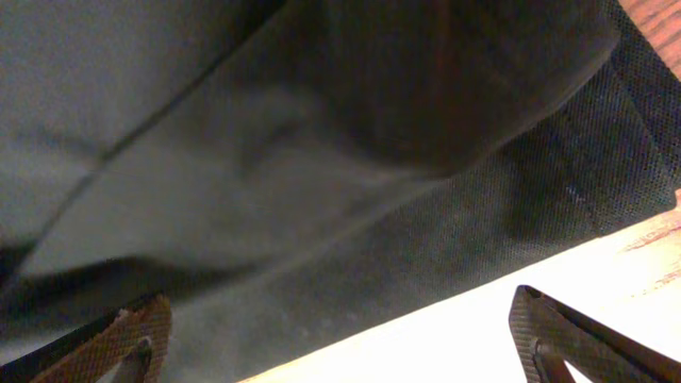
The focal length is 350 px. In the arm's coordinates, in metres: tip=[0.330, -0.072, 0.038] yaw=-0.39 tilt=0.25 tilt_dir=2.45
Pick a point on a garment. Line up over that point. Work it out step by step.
Garment: at (303, 164)
Where the gripper would land: (366, 236)
Error right in the image ≈ -0.025 m
Error up in the image ≈ 0.029 m
Image right, in the arm's axes = (cos(yaw), sin(yaw)) = (cos(-0.39), sin(-0.39)) = (0.925, -0.380)
Image up, in the arm's axes = (-sin(yaw), cos(yaw)) = (0.380, 0.925)
Move = error right × image right + error up × image up = -0.025 × (0.925, -0.380) + 0.029 × (0.380, 0.925) = (-0.012, 0.036) m
Target = tip + move = (0.330, -0.072) + (-0.012, 0.036) = (0.318, -0.036) m
Length of the move = √((-0.012)² + 0.036²) = 0.038 m
Lined up already (within 0.02 m)? 0.038 ≥ 0.02, so no
